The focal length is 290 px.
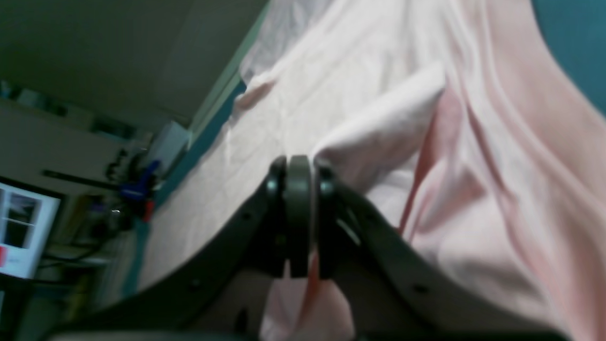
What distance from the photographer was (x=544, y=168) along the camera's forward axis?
0.12 metres

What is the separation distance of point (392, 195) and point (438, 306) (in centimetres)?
10.8

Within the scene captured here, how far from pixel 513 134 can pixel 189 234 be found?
0.41 metres

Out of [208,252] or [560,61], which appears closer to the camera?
[208,252]

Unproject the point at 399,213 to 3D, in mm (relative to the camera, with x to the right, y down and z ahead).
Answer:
(50, 22, 151)

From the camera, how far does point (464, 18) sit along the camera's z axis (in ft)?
0.57

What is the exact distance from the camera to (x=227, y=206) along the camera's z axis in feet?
1.15

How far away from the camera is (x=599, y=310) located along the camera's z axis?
0.319 ft

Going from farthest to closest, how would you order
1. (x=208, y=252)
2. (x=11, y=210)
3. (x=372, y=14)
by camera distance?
(x=11, y=210)
(x=372, y=14)
(x=208, y=252)

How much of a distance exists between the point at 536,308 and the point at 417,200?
0.07m

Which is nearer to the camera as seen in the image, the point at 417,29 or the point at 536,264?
the point at 536,264

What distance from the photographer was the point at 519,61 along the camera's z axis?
0.14 metres

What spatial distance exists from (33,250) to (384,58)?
828 mm

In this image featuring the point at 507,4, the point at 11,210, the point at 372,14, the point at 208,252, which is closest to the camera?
the point at 208,252

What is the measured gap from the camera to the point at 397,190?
15.5 centimetres

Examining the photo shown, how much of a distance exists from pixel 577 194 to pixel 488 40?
9.3 centimetres

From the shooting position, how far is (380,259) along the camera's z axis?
0.210 ft

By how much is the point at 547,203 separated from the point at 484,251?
32 millimetres

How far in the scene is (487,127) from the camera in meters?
0.14

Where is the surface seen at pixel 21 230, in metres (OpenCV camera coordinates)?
(-0.610, 0.131, 0.633)

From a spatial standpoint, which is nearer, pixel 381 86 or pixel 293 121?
pixel 381 86

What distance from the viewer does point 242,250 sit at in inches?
2.67

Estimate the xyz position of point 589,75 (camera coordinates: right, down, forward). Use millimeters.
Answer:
(121, -40, 121)
